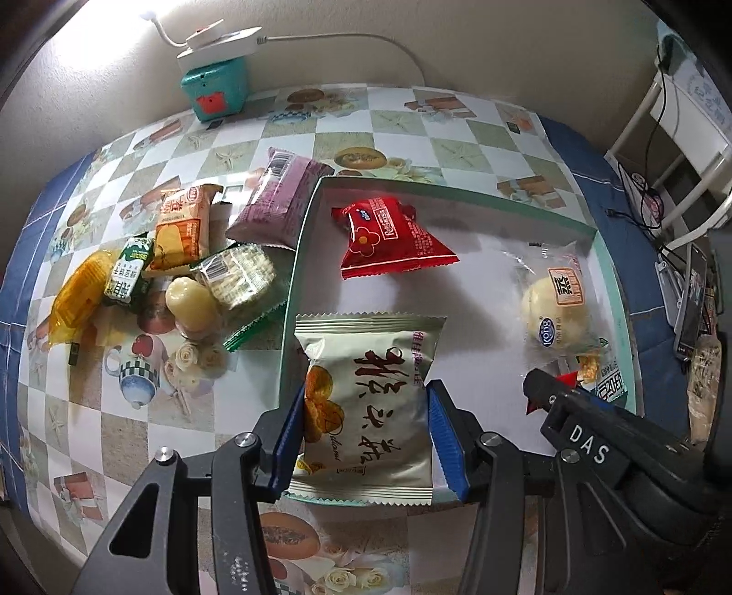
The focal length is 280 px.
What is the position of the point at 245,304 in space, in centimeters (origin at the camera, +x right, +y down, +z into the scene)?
(-7.7, -0.7, 17.1)

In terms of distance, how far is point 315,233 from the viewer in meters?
0.208

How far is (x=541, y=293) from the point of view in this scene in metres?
0.172

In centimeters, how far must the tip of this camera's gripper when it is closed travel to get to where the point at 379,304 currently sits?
8.4

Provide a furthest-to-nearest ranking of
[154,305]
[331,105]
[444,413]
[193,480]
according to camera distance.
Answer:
1. [331,105]
2. [154,305]
3. [444,413]
4. [193,480]

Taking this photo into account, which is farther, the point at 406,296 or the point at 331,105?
the point at 331,105

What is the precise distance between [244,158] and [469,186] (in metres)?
0.242

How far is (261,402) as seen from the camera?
17.7 cm

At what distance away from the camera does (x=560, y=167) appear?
0.938 ft

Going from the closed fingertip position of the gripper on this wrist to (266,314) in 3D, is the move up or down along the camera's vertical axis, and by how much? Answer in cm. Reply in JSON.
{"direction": "up", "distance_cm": 3.5}

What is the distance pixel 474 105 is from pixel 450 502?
480 mm

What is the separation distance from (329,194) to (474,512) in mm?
269

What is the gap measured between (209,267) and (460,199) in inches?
8.17

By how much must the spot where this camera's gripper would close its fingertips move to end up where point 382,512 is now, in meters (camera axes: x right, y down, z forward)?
(0.012, 0.098, 0.025)

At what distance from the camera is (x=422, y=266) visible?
17.1 centimetres

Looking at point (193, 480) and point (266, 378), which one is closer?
point (193, 480)

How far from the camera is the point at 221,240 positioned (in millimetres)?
218

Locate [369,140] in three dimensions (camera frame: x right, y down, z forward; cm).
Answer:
(0.6, -19.4, 26.9)

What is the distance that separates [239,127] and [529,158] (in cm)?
38.1

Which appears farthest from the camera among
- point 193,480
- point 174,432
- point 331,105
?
point 331,105

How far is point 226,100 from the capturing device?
0.866 feet

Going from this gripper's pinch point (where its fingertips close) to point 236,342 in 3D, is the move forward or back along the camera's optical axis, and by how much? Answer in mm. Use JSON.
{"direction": "forward", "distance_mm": 35}

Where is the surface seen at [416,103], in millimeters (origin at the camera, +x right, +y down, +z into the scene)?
(72, -292, 304)

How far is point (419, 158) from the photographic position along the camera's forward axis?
26.3 centimetres

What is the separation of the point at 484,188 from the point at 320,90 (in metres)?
0.274

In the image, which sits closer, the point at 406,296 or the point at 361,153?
the point at 406,296

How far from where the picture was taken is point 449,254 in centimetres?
17.5
